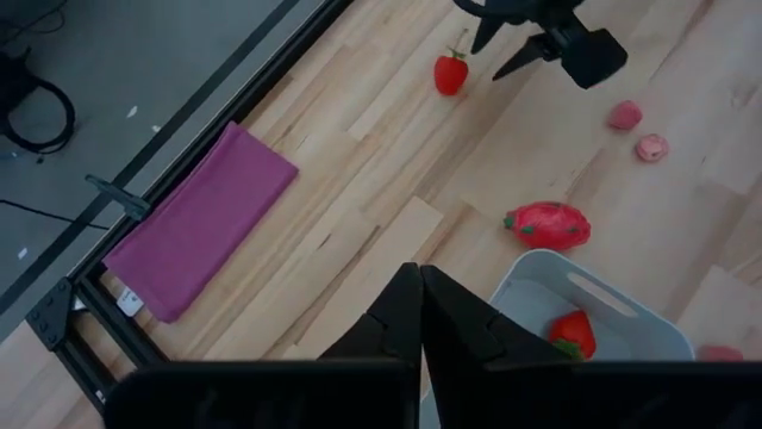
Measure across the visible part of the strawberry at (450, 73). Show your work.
Actual span ~ 3.9 cm
Opposite edges: (434, 65), (464, 80)
Span in the image = sqrt((464 - 434)**2 + (80 - 65)**2) = 34 px
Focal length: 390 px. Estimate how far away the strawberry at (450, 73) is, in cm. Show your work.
Depth = focal length * actual span / span in the image = 390 * 3.9 / 34 = 44.7 cm
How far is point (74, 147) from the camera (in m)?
1.682
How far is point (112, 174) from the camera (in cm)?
160.5
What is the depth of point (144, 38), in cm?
183.8
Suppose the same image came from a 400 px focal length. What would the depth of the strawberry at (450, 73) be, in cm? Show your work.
Depth = focal length * actual span / span in the image = 400 * 3.9 / 34 = 45.9 cm
